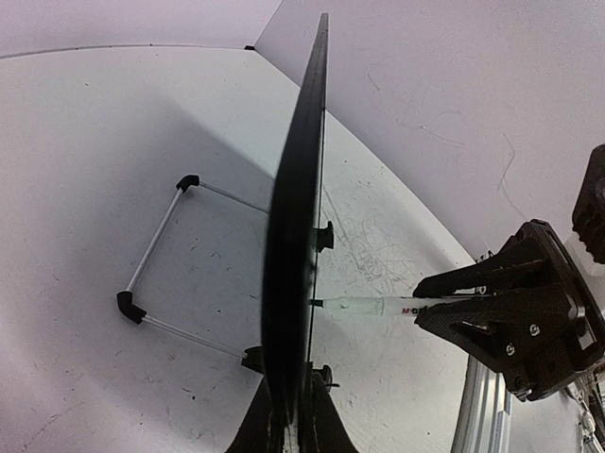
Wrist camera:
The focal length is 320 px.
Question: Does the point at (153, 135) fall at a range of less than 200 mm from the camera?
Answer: no

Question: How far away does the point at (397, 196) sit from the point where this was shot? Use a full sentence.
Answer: In this image, the depth of the point at (397, 196) is roughly 576 mm.

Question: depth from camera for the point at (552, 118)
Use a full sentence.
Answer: From the look of it, the point at (552, 118) is 468 mm from the camera.

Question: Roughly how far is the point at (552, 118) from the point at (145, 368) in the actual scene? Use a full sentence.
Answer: distance from the point at (552, 118) to the point at (145, 368) is roughly 732 mm

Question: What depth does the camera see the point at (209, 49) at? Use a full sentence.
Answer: Relative to the camera, the point at (209, 49) sits at a depth of 561 mm.

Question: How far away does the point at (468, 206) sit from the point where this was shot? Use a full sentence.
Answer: The camera is separated from the point at (468, 206) by 616 mm.

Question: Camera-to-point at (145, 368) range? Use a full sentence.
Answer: The camera depth at the point at (145, 368) is 183 mm.

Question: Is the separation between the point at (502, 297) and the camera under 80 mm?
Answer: no

